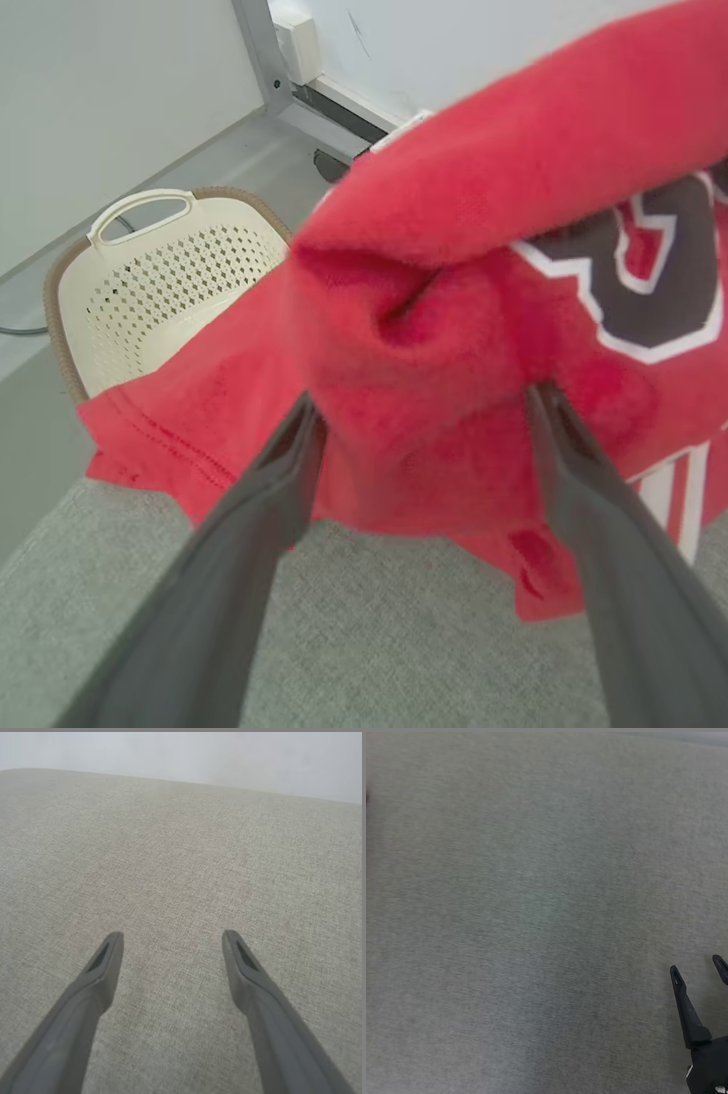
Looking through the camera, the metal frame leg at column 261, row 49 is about 72.6 cm away.
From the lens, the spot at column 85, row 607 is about 17.3 cm away.
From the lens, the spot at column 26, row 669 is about 16.8 cm away.
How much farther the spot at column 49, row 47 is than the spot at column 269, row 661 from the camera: 40.8 cm.
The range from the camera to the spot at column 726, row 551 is 13.9 cm.
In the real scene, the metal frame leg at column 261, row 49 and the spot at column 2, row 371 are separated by 55.2 cm, point to point.
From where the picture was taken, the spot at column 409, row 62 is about 60.3 cm away.
